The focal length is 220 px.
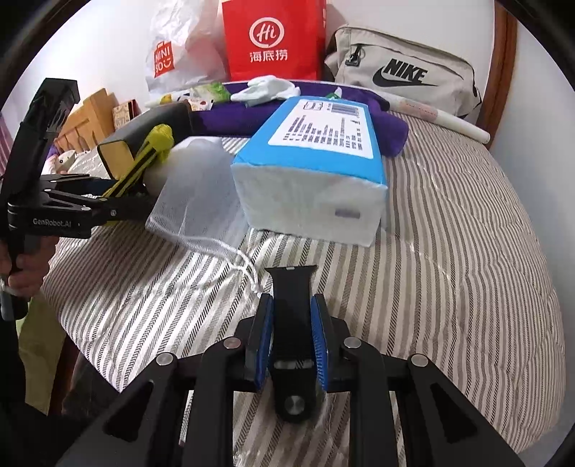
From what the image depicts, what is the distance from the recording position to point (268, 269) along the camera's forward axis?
14.1cm

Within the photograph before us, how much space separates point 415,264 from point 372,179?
76 millimetres

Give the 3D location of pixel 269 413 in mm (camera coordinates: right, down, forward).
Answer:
(-12, 88, 90)

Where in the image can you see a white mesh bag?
(194, 201)

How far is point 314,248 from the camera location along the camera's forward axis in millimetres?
150

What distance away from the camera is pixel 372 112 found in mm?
207

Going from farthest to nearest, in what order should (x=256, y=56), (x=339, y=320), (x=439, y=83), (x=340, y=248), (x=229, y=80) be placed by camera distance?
(x=229, y=80), (x=256, y=56), (x=439, y=83), (x=340, y=248), (x=339, y=320)

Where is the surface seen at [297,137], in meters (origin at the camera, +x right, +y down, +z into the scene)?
(0.004, -0.067, 0.129)

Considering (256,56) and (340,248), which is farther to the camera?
(256,56)

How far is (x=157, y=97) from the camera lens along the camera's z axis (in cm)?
44.3

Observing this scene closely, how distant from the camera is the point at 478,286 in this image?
126mm

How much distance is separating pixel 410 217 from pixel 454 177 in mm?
130

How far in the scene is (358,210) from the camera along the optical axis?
0.12m

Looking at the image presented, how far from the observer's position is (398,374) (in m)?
0.06

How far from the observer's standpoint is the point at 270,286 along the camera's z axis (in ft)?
0.44

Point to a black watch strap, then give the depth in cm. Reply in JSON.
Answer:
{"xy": [291, 298], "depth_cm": 12.5}

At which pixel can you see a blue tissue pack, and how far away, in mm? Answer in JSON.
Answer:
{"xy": [316, 165], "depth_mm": 110}

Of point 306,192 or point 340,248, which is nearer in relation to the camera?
point 306,192

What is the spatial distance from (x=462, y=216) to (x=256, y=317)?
0.695 feet

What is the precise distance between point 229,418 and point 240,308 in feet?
0.27
